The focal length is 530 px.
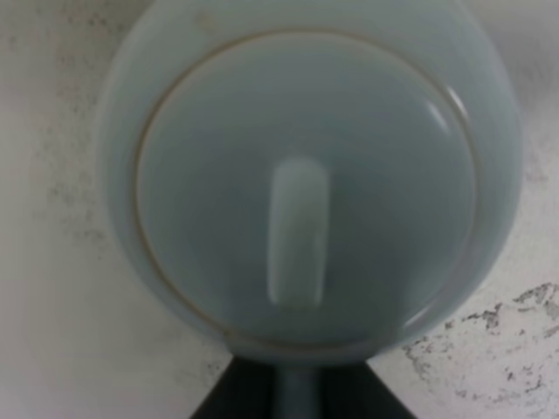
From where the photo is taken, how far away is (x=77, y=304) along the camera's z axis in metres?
0.173

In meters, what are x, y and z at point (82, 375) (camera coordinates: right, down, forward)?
(-0.069, 0.056, 0.183)

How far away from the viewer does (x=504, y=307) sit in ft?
0.516

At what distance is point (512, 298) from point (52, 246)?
140 millimetres

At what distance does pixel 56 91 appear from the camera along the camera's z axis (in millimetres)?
148

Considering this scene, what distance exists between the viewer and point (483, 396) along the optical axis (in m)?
0.169

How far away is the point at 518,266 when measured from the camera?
0.500 ft

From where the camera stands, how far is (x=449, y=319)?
160mm

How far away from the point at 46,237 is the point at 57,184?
1.9cm

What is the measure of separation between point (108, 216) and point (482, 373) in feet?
0.402

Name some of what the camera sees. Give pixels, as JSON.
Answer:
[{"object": "blue porcelain teapot", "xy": [306, 183]}]

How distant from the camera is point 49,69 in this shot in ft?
0.479

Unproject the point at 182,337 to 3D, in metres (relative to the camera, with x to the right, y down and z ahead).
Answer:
(-0.033, 0.040, 0.173)

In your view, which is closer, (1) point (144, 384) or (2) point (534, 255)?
(2) point (534, 255)

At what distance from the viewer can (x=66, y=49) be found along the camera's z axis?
0.471 ft

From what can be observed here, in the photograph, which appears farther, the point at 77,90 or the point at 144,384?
the point at 144,384

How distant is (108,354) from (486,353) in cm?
12.2
